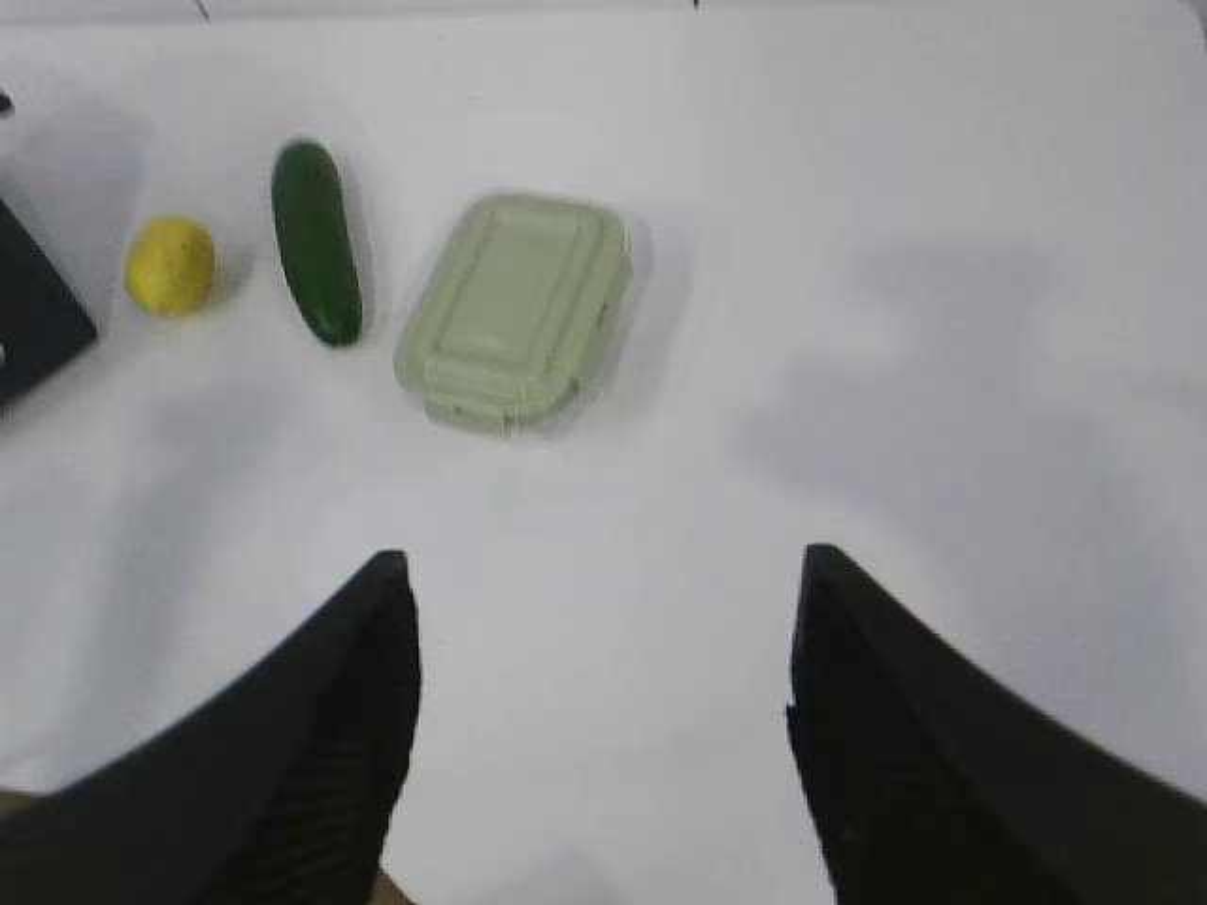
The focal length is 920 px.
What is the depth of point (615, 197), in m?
0.601
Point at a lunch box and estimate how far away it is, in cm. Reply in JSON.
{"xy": [513, 312], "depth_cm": 49.2}
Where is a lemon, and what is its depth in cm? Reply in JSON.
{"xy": [172, 264], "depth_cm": 57.1}
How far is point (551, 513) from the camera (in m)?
0.494
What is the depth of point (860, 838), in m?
0.094
